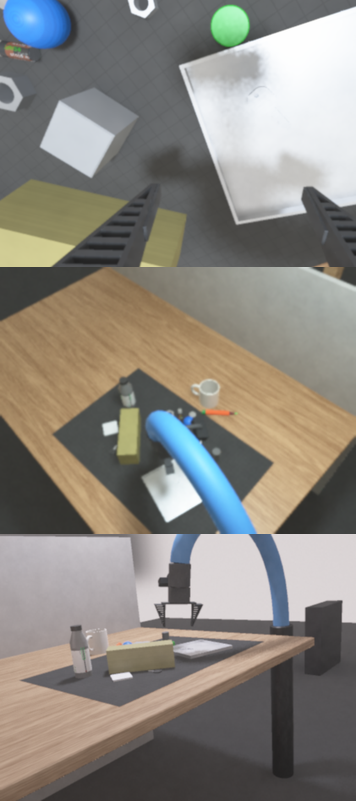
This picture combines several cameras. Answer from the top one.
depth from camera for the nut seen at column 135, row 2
7.7in.

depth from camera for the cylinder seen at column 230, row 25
6.7in.

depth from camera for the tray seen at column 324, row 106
7.5in.

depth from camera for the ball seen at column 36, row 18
7.4in.

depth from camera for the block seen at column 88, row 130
7.9in.

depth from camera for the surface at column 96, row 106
8.6in.

